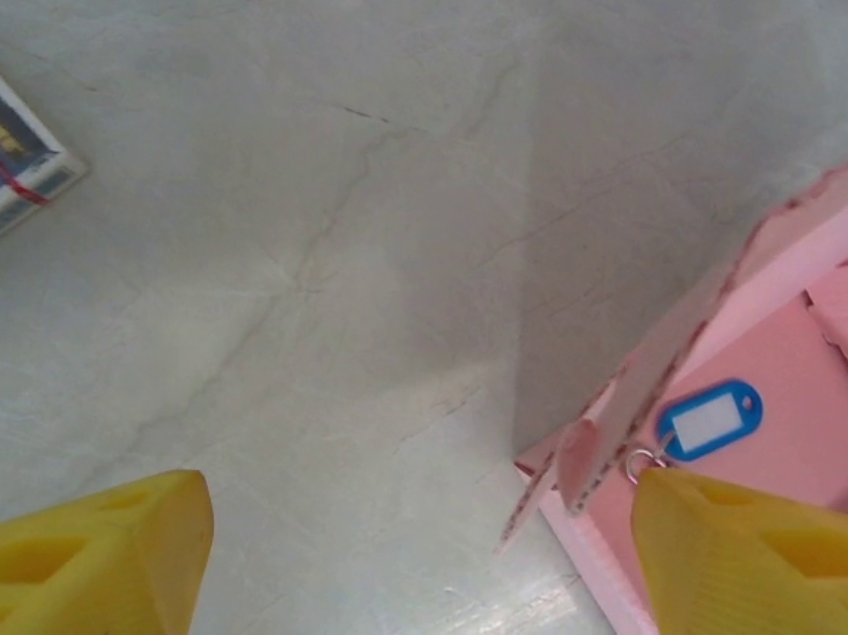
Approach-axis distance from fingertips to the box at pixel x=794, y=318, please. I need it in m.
About 0.144 m

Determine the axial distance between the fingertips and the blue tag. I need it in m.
About 0.115 m

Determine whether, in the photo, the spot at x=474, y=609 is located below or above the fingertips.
Below

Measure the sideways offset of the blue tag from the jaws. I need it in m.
Right: 0.119 m

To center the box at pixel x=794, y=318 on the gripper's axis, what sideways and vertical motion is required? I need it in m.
Right: 0.160 m and down: 0.048 m

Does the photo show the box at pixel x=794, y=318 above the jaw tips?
Yes

